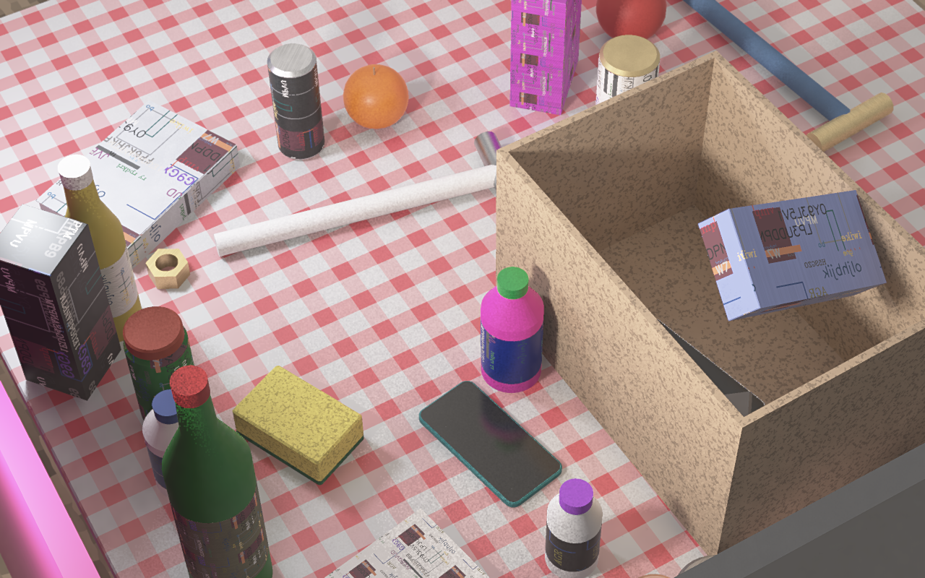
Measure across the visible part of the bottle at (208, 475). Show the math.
Actual size ≈ 7.4 cm
Edge pixels: (165, 484), (253, 467)
Size in pixels = √((253 - 165)² + (484 - 467)²) = 90 px
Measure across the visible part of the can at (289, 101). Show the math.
Actual size ≈ 5.2 cm
Edge pixels: (272, 103), (320, 99)
Size in pixels = √((320 - 272)² + (103 - 99)²) = 48 px
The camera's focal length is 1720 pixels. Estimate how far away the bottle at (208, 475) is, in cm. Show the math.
Depth = focal length × actual size / size in pixels = 1720 × 7.4 / 90 = 141.4 cm
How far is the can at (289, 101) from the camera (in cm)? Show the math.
Depth = focal length × actual size / size in pixels = 1720 × 5.2 / 48 = 186.3 cm
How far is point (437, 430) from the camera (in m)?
1.689
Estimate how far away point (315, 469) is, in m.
1.640
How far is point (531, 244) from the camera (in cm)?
166.2
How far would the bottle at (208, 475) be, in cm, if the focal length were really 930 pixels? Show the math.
Depth = focal length × actual size / size in pixels = 930 × 7.4 / 90 = 76.5 cm
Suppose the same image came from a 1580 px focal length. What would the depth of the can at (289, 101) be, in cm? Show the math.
Depth = focal length × actual size / size in pixels = 1580 × 5.2 / 48 = 171.2 cm
